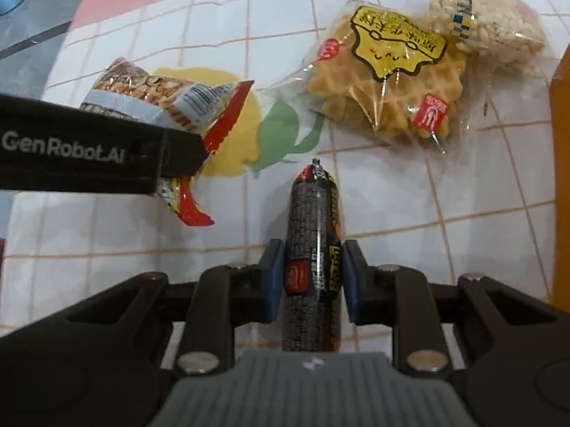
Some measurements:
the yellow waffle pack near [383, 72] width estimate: 8 centimetres
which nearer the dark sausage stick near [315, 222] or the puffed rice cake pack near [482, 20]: the dark sausage stick
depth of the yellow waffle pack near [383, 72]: 19 centimetres
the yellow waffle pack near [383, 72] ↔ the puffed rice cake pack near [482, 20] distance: 7 centimetres
